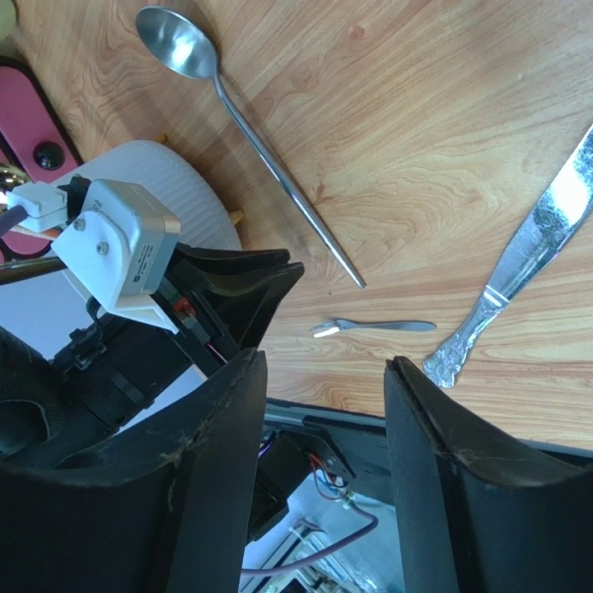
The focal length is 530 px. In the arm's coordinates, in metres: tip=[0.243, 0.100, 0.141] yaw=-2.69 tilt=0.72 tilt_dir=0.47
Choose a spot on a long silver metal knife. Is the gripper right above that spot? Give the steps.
Long silver metal knife: at (567, 200)
Going straight down, the gripper lands at: (541, 144)
Offset right in the picture ≈ 0.019 m
Offset up in the picture ≈ -0.016 m
Picture right, in the arm's axes = (cos(yaw), sin(yaw)) = (cos(-2.69), sin(-2.69)) = (-0.900, -0.436)
Picture up, in the arm's axes = (-sin(yaw), cos(yaw)) = (0.436, -0.900)
Move = offset right × picture right + offset up × picture up = 0.019 × (-0.900, -0.436) + (-0.016) × (0.436, -0.900) = (-0.024, 0.006) m
Goal = tip + move = (0.243, 0.100) + (-0.024, 0.006) = (0.219, 0.106) m
Length of the move = √((-0.024)² + 0.006²) = 0.025 m
Lined up (within 0.02 m)? 0.025 ≥ 0.02, so no
